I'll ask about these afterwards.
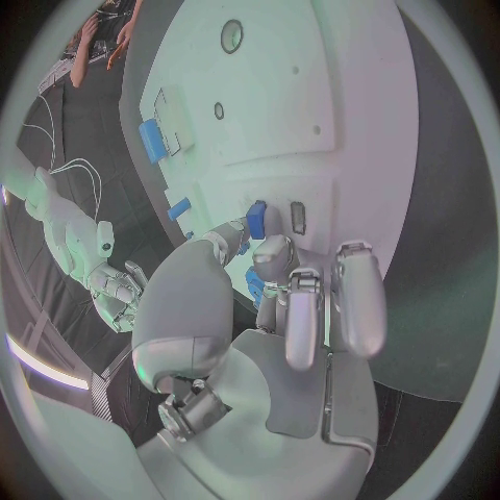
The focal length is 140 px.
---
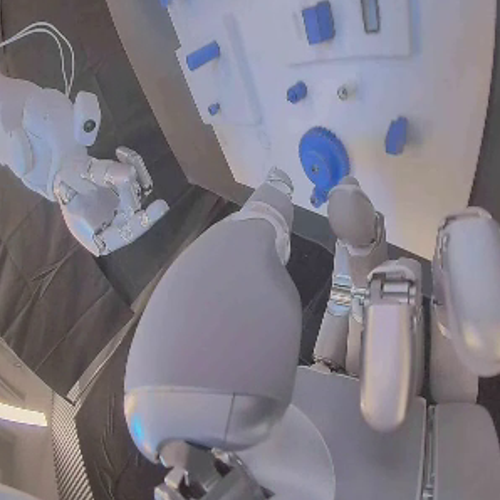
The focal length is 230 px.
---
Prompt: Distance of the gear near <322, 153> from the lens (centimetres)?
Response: 20.1

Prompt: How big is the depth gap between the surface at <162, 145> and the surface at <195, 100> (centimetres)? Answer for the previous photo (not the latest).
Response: 7.8

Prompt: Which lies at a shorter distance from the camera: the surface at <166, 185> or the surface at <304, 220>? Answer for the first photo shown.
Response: surface at <304, 220>

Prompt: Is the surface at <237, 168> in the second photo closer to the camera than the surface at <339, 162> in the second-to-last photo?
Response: no

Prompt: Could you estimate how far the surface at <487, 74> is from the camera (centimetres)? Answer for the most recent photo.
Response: 6.5

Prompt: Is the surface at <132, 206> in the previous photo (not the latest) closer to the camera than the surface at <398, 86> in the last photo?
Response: no

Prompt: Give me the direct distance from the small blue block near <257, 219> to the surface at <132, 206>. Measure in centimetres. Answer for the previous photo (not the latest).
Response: 110.4

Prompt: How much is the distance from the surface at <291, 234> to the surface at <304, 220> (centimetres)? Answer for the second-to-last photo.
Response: 2.0

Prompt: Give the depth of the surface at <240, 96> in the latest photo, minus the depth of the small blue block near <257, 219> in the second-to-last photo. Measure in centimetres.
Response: 14.2

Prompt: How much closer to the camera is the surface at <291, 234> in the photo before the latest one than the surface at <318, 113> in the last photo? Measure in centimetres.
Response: 7.4

